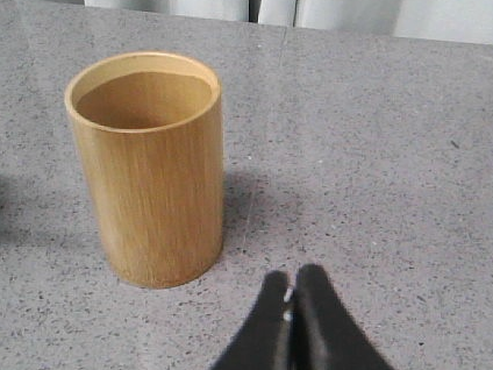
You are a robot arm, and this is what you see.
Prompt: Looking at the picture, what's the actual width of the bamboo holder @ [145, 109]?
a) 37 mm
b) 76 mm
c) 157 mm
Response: b

